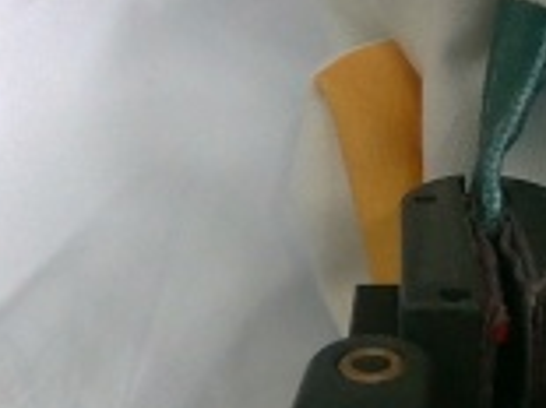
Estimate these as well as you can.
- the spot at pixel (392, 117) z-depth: 12.4 cm
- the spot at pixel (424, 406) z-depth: 6.3 cm
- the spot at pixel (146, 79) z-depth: 20.2 cm
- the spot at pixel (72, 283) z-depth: 18.6 cm
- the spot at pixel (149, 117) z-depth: 19.8 cm
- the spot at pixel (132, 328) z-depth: 17.9 cm
